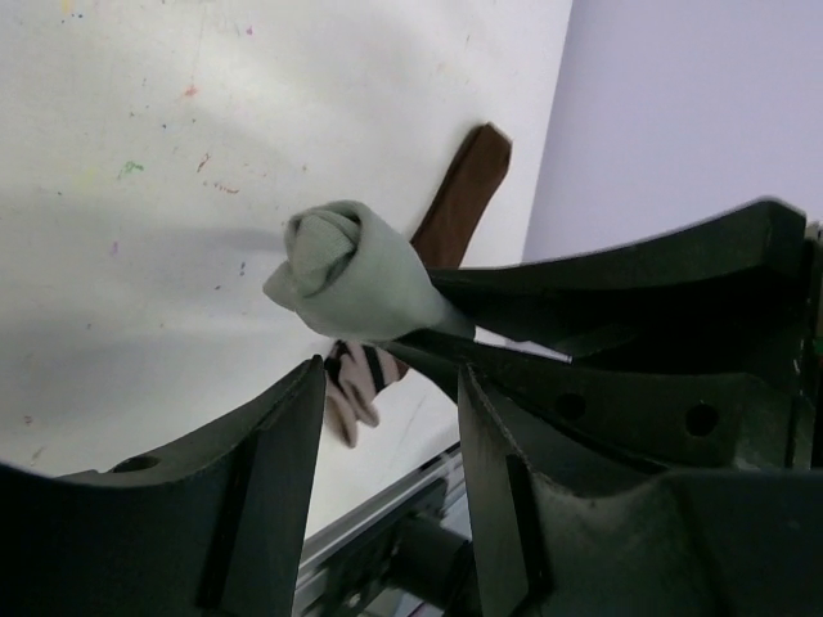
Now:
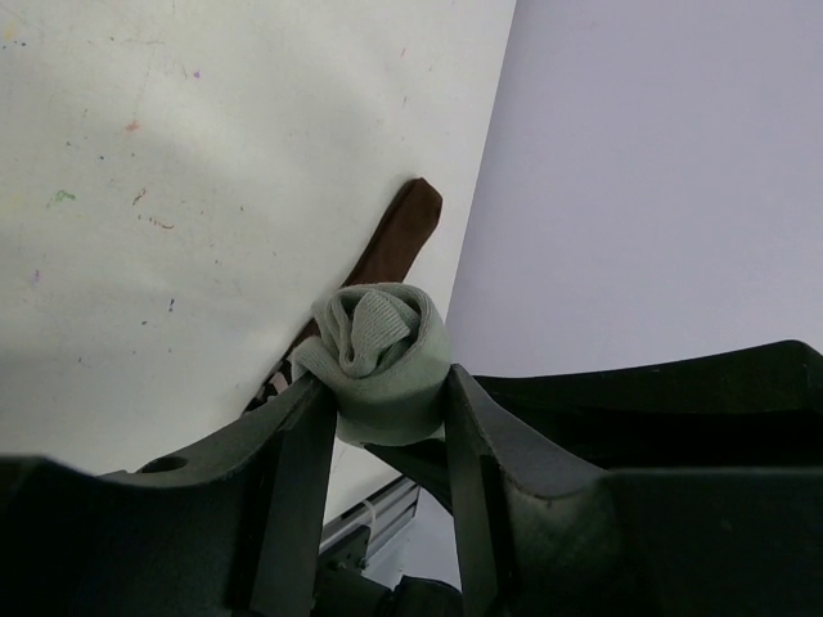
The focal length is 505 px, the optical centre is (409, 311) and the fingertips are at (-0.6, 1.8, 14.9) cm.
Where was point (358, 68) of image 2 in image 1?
[416, 8]
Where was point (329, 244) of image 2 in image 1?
[395, 199]
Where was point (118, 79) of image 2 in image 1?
[173, 43]
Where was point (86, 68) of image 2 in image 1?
[141, 35]
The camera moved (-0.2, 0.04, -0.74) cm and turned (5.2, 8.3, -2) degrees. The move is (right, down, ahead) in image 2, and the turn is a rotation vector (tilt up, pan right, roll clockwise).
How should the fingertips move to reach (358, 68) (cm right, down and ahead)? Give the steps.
Same point in image 1: (416, 8)
Lens distortion: small
Corrected for the turn = (416, 8) rotated by (-5.2, -8.3, 2) degrees = (353, 65)
Parallax in x = 353 − 358 = -5 px, too small to triangulate
Estimated depth ≈ 34.0 cm
Right of the camera ≈ -3.5 cm
Down from the camera ≈ -16.5 cm
Offset = (right, down, depth) − fingertips = (-3.5, -16.5, 34.0) − (-0.6, 1.8, 14.9) = (-2.9, -18.3, 19.1) cm
Between the fingers? no
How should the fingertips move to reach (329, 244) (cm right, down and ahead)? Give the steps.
Same point in image 1: (395, 199)
Lens distortion: small
Corrected for the turn = (395, 199) rotated by (-5.2, -8.3, 2) degrees = (325, 243)
Parallax in x = 325 − 329 = -4 px, too small to triangulate
Estimated depth ≈ 35.4 cm
Right of the camera = (x − centre x) × depth ÷ focal length = (329 − 409) × 35.4 ÷ 505 = -5.6 cm
Down from the camera = (y − centre y) × depth ÷ focal length = (244 − 311) × 35.4 ÷ 505 = -4.7 cm
Offset = (right, down, depth) − fingertips = (-5.6, -4.7, 35.4) − (-0.6, 1.8, 14.9) = (-5.0, -6.5, 20.5) cm
Between the fingers? no
